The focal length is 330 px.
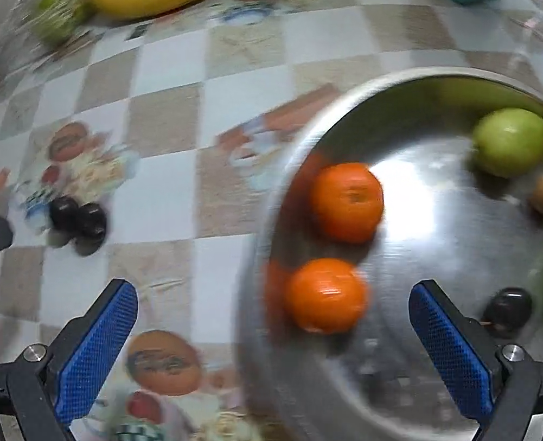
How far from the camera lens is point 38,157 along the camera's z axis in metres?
0.253

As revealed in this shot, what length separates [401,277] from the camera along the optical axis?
16.8 centimetres

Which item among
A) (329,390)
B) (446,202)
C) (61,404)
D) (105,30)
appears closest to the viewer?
(61,404)

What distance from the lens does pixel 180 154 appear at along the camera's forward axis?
0.717ft

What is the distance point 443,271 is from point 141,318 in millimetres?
178

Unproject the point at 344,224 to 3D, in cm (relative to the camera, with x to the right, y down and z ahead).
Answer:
(3.5, 0.2, 15.5)

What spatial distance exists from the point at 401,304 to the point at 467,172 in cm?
8.9

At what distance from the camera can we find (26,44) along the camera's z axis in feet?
0.967

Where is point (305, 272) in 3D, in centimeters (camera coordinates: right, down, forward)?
(1.6, 2.4, 15.3)

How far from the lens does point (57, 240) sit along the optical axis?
22.0cm

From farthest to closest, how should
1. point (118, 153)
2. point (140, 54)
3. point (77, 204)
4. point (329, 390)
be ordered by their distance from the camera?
1. point (140, 54)
2. point (118, 153)
3. point (77, 204)
4. point (329, 390)

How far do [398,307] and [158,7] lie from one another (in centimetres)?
32.9

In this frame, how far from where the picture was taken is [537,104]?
0.481 feet

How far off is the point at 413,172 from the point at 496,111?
0.065m

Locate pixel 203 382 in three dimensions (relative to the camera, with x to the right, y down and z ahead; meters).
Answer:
(-0.038, 0.093, 0.170)

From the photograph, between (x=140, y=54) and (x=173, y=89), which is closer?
(x=173, y=89)

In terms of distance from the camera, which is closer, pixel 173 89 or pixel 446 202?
pixel 446 202

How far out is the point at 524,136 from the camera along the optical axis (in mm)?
142

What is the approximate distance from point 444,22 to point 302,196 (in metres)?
0.201

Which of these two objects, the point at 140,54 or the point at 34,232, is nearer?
the point at 34,232

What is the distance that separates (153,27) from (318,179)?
0.243 metres

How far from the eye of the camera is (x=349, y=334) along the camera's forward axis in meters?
0.164

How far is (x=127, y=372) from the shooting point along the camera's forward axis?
7.05 inches
